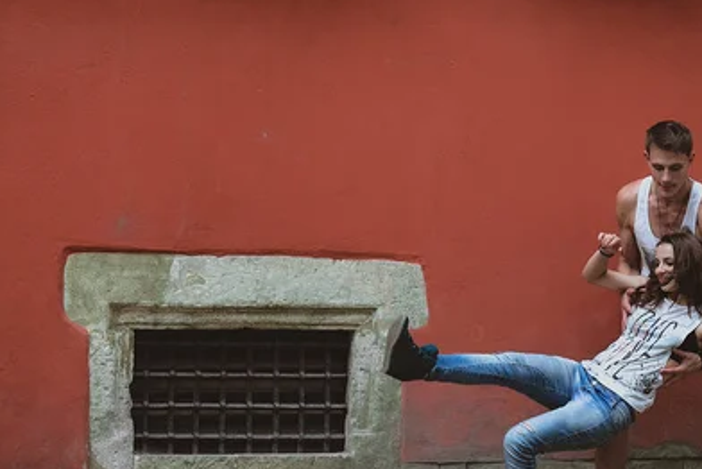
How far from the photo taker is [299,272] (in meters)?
6.05

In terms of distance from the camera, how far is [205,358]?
6.15 metres

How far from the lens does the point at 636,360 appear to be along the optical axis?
5605 mm

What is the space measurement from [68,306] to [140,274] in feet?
0.98

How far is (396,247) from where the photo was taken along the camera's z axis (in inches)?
241

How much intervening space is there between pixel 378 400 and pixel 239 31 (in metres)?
1.56

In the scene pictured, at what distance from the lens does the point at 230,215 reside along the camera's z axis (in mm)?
6035

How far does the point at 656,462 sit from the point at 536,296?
86 cm

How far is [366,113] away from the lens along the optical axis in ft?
20.1

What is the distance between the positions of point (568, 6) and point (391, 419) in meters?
1.82

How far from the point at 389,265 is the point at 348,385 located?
51 cm

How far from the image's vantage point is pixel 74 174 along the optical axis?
19.6 feet

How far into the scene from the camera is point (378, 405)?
6.11m

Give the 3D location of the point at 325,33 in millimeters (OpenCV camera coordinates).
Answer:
(-102, -796, 6091)

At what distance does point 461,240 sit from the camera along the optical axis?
20.2 feet

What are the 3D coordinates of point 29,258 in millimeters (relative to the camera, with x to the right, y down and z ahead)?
(-1229, 93, 5934)

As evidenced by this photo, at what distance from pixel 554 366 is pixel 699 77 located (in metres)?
1.47

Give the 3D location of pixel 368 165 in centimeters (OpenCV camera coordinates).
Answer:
(7, -27, 612)
